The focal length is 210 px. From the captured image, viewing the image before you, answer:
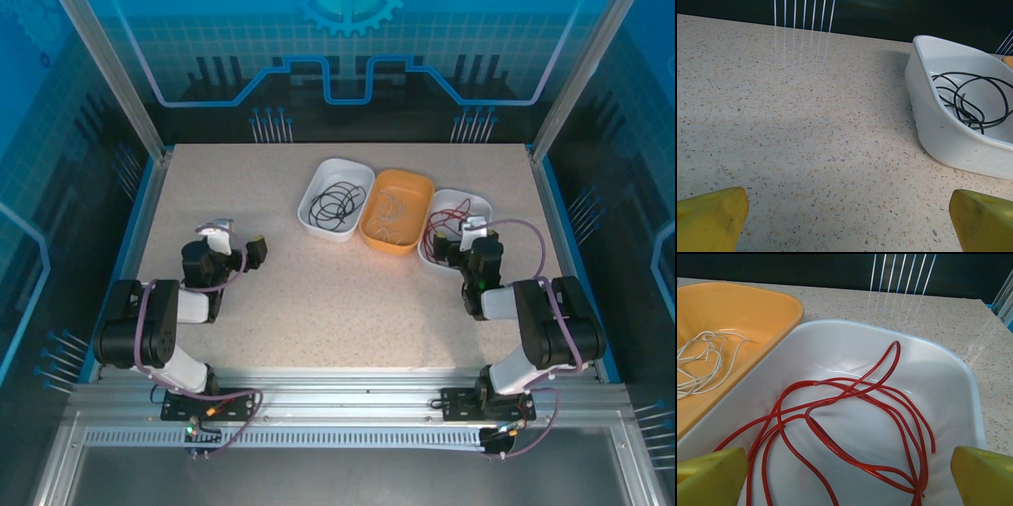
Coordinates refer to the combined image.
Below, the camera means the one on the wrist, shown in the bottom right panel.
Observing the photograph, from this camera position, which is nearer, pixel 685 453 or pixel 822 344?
pixel 685 453

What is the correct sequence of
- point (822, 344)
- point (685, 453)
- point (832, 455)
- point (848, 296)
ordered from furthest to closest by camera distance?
point (848, 296), point (822, 344), point (832, 455), point (685, 453)

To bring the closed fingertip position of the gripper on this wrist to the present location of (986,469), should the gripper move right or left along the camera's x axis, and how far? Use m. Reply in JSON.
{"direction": "right", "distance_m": 0.048}

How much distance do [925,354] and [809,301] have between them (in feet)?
0.838

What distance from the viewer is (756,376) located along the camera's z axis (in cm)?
15.8

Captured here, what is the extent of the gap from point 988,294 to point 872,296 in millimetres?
242

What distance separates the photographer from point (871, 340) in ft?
0.673

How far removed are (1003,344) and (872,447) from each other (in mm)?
280

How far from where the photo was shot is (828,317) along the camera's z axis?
0.336m

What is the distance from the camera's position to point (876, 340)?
0.203 metres

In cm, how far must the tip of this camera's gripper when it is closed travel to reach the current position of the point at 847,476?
7.9

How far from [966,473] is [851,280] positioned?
1.348 ft

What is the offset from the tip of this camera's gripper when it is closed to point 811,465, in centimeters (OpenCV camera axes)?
(-2.8, 3.1, 6.7)

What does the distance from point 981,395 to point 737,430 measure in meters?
0.251

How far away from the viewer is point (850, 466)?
16.7 centimetres

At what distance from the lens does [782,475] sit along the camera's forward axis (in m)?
0.159

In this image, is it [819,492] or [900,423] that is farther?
[900,423]

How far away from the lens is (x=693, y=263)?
0.397m

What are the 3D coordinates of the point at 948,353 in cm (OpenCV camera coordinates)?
(8.9, -2.5, 17.7)

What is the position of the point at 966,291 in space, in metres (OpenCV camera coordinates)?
(0.249, -0.186, 0.418)

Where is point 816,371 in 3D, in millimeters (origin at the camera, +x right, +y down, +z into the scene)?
(-33, -12, 230)

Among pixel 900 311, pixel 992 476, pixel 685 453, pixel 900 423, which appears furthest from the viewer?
pixel 900 311

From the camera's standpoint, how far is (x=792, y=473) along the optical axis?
160 mm

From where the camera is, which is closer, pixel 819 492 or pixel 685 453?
pixel 685 453

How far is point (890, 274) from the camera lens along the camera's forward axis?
0.401m

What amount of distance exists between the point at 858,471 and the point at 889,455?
30mm

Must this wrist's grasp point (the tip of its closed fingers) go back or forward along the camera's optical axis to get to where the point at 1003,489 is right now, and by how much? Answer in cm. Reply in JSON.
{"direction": "back", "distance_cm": 2.9}
